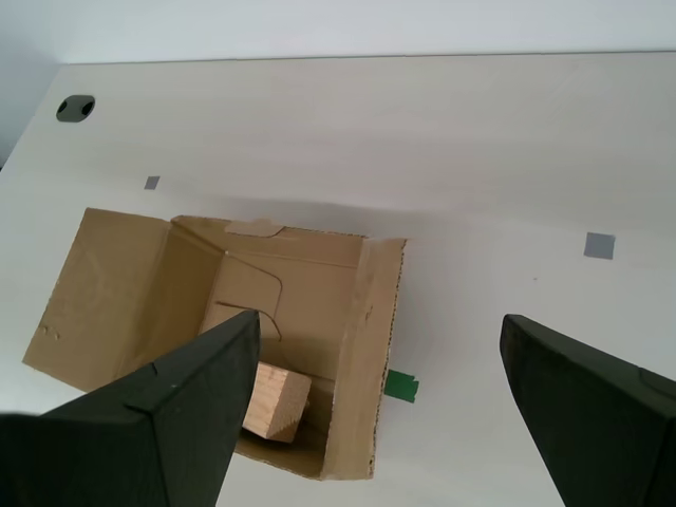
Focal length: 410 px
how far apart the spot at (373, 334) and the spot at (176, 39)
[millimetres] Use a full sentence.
The estimated distance from the spot at (176, 39) to the spot at (373, 334) is 633 mm.
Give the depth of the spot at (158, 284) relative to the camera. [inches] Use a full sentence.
Seen from the camera, the spot at (158, 284) lies at a depth of 17.1 in.
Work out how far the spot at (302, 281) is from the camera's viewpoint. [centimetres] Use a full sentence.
Measured from the camera, the spot at (302, 281) is 47.9 cm away.
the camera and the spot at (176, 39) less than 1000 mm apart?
yes
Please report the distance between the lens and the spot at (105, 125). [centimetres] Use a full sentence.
The camera is separated from the spot at (105, 125) by 72.8 cm.
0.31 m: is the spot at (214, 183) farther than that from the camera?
yes
